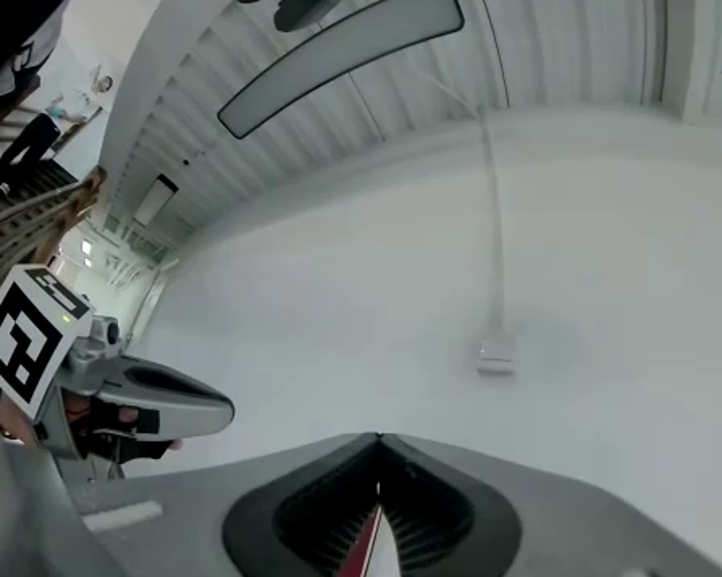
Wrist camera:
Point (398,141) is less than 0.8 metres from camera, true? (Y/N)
N
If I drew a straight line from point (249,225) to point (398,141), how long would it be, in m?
1.123
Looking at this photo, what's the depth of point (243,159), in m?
1.679
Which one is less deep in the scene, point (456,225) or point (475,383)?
point (475,383)
